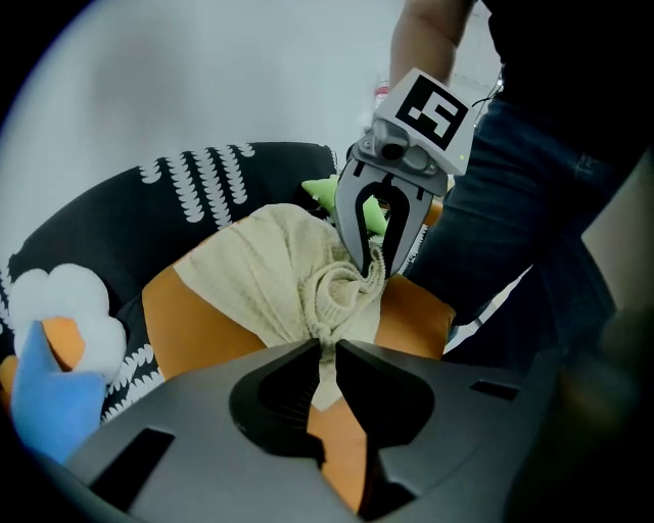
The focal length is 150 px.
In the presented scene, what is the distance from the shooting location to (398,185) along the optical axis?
13.3 centimetres

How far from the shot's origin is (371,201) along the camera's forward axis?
1.726ft

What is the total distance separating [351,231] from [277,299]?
91 millimetres

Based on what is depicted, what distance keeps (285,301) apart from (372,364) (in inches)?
3.33

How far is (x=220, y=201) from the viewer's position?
1.130 ft

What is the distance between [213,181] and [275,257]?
364mm

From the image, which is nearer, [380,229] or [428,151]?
[428,151]

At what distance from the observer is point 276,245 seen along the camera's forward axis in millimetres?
141

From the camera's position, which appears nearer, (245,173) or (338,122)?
(245,173)

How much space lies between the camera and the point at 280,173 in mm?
471

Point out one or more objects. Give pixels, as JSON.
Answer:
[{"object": "white cloud-shaped pillow", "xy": [56, 296]}]

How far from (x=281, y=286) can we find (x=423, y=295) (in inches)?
8.67

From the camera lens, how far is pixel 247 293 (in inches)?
5.23

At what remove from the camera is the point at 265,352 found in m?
0.074

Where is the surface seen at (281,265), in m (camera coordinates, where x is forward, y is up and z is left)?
(0.135, -0.001, 0.042)

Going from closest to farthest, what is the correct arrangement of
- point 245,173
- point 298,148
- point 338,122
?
1. point 245,173
2. point 298,148
3. point 338,122

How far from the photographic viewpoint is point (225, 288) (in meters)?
0.135

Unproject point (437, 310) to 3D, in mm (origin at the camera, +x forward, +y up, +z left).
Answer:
(211, -74, -175)
